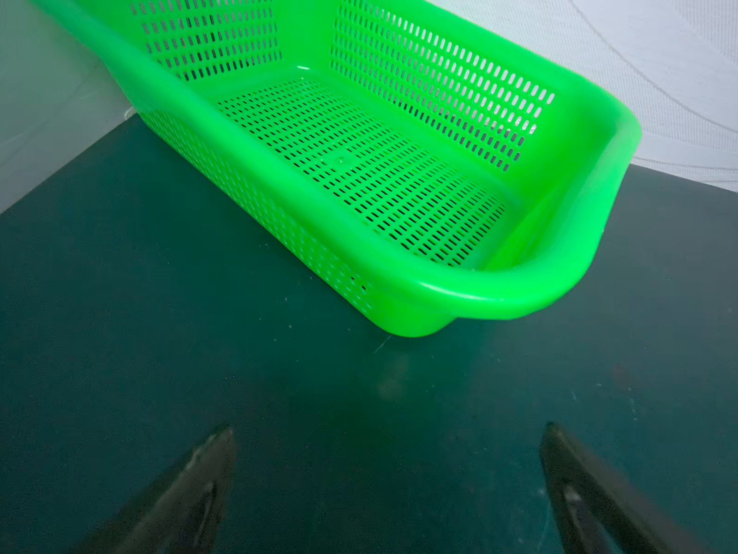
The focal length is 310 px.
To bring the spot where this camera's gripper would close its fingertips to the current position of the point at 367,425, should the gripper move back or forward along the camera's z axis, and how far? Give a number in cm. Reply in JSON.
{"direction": "forward", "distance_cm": 6.3}

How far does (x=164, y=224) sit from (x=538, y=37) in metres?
0.374

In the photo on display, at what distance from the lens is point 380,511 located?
139 mm

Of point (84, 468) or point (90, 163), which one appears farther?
point (90, 163)

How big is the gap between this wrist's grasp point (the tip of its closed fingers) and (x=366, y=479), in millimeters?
63

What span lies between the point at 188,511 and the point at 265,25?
15.40 inches

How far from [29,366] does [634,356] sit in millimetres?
346

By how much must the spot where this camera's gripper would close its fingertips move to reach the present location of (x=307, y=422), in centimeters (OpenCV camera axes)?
(-3.5, 1.8, 6.1)

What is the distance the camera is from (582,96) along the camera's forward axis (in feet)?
0.722

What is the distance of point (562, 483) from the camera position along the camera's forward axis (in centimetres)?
8.3

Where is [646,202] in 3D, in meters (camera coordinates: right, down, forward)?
(0.305, -0.076, 0.319)

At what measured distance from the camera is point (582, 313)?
8.62 inches

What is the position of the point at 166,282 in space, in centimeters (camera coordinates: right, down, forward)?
(-12.1, 0.3, 19.4)

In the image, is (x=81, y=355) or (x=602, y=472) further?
(x=81, y=355)

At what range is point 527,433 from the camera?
0.541 ft

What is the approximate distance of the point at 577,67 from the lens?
12.11 inches

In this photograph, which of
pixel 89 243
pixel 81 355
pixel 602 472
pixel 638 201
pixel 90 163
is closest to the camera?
pixel 602 472

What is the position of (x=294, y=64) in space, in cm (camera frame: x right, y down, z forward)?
(-8.6, -23.5, 36.6)

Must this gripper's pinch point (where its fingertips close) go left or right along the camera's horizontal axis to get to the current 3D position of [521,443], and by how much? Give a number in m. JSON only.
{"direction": "right", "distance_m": 0.076}

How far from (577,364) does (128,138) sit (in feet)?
1.250

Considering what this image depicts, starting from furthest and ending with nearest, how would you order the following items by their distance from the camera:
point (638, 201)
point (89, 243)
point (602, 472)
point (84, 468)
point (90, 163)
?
point (638, 201), point (90, 163), point (89, 243), point (84, 468), point (602, 472)

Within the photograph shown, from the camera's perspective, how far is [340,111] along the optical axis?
343 mm

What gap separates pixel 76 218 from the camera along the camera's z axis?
21.4cm

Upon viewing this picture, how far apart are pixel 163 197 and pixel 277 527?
21.5 centimetres

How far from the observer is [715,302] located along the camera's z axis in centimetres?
24.3

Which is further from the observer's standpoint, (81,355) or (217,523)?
(81,355)

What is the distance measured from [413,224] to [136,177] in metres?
0.214
